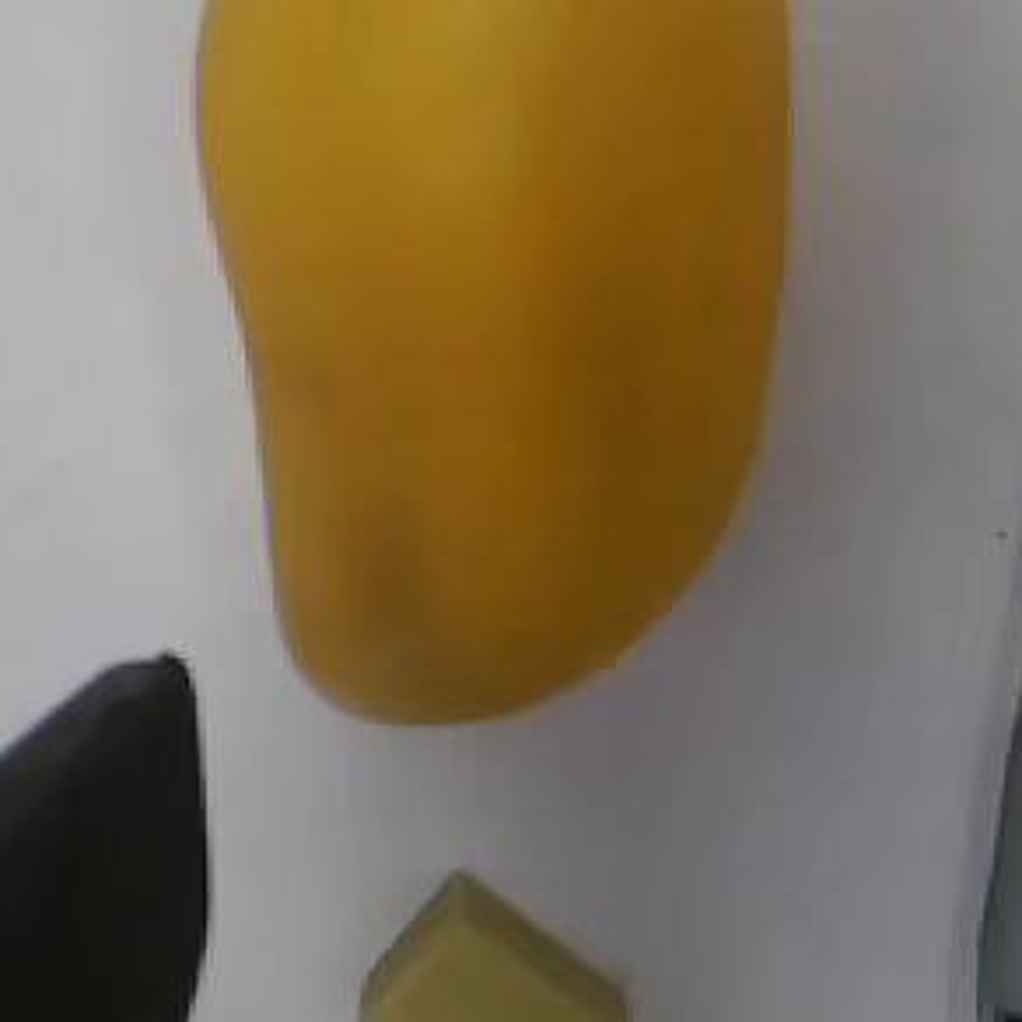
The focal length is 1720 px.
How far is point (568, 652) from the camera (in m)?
0.19
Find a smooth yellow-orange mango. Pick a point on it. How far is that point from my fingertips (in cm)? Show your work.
Where the fingertips would meet: at (655, 836), depth ~ 12.0 cm
Smooth yellow-orange mango: at (495, 57), depth ~ 16.3 cm
Ahead = object depth - fingertip depth = 16.3 - 12.0 = 4.3 cm
Right of the fingertips ~ -1.4 cm
Down from the fingertips ~ -6.1 cm
Distance = sqrt(ahead**2 + right**2 + down**2) = sqrt(4.3**2 + (-1.4)**2 + (-6.1)**2) = 7.6 cm
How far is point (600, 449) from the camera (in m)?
0.18
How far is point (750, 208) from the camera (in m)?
0.18
